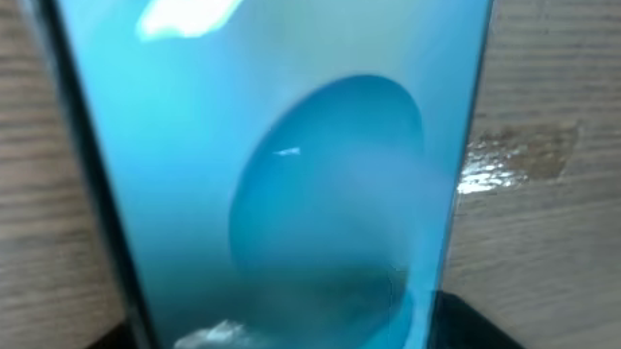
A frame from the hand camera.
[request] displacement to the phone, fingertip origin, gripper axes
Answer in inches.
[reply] 0.3 to the left, 2.4 up and 0.3 back
